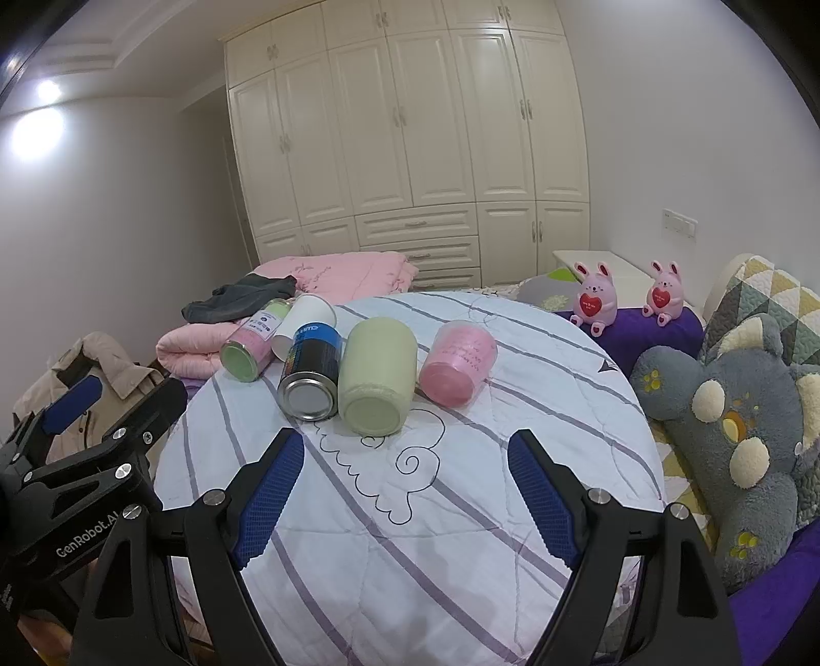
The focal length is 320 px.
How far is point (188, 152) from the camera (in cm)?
220.5
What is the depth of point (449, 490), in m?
0.220
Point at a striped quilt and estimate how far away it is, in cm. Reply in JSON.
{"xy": [405, 551], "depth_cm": 18.0}
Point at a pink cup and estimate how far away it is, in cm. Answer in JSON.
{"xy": [462, 354], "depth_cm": 28.6}
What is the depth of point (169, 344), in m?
1.002
